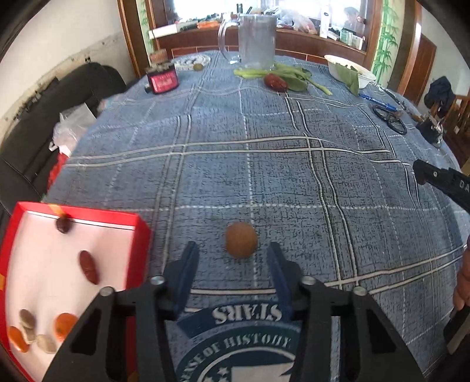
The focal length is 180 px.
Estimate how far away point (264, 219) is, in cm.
14.8
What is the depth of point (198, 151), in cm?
19.4
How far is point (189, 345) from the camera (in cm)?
9.5
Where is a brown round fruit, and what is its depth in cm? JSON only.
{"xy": [240, 234], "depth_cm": 12.4}
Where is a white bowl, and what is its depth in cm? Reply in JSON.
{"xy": [337, 60], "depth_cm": 34.1}
